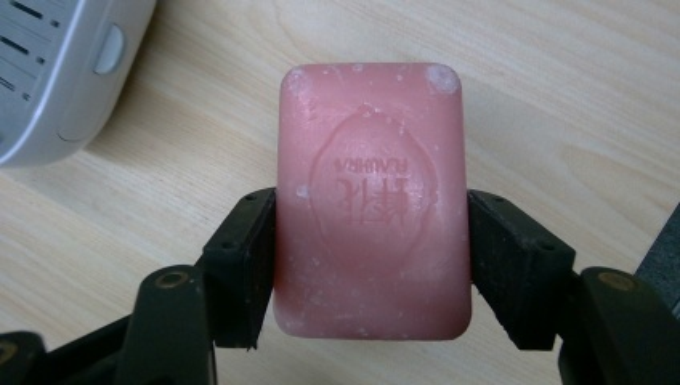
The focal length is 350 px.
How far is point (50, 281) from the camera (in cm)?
19.1
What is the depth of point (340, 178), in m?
0.087
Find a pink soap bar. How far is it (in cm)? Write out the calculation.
Location: (371, 283)
Endpoints: (372, 64), (372, 339)
Size in pixels = 339 − 64 = 275 px
True size ≈ 7.0 cm
Distance from the camera = focal length × true size / size in pixels = 350 × 7.0 / 275 = 8.9 cm
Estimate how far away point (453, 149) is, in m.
0.088
